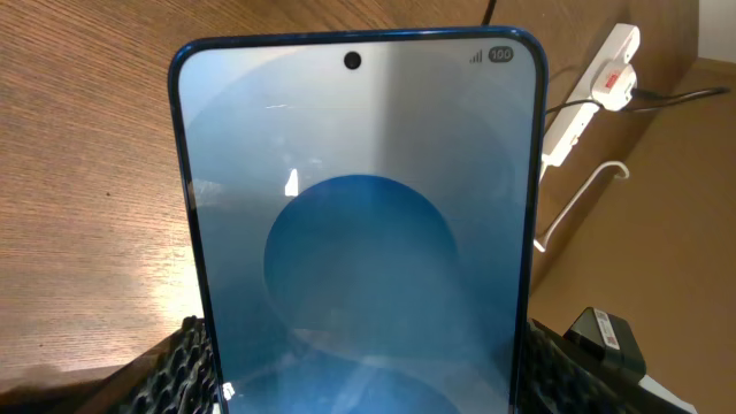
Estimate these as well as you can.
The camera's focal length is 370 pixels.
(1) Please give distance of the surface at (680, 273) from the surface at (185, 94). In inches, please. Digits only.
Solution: 38.2
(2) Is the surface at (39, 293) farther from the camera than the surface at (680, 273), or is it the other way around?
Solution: surface at (680, 273)
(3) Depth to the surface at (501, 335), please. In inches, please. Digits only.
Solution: 3.5
